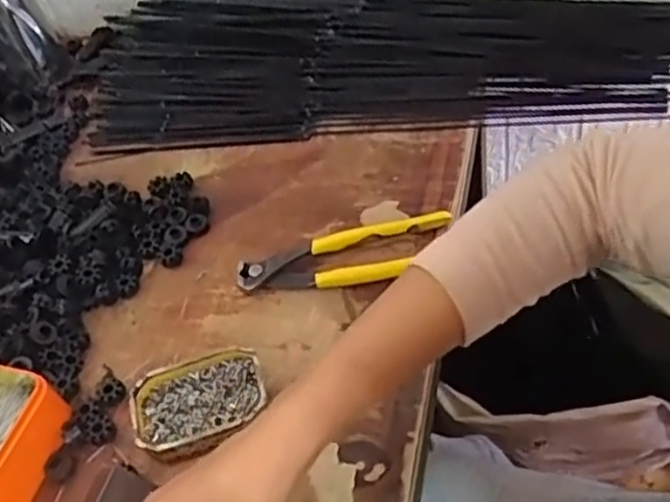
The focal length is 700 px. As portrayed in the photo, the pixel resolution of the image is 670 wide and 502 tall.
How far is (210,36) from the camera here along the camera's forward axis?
2.199 feet

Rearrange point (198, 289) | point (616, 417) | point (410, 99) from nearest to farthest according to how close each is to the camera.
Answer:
point (198, 289)
point (410, 99)
point (616, 417)

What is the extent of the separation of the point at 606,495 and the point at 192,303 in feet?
1.069

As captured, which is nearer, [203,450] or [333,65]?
[203,450]

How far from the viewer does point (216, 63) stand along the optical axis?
66.3 cm

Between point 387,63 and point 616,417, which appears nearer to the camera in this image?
point 387,63

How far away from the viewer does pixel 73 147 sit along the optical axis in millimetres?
669

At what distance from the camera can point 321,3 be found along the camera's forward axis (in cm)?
64.9

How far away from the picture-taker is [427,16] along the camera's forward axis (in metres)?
0.627

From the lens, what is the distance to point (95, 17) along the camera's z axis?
760mm

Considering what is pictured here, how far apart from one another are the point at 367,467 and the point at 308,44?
1.273 ft

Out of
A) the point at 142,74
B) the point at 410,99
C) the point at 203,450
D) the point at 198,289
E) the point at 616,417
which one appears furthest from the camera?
the point at 616,417

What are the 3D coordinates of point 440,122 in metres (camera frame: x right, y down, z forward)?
(0.090, -0.110, 0.601)

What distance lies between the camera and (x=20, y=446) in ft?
1.461

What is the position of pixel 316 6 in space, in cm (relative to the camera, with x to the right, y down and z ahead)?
(-1.7, -22.5, 64.8)

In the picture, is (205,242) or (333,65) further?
(333,65)

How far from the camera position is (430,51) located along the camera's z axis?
62.1 centimetres

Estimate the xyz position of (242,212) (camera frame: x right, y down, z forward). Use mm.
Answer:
(-76, -32, 580)

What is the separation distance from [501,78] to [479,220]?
267 mm

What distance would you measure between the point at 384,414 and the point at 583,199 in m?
0.181

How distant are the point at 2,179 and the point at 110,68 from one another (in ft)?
0.502

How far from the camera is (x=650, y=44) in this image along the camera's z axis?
1.900 ft

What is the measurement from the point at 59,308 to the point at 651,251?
405 millimetres
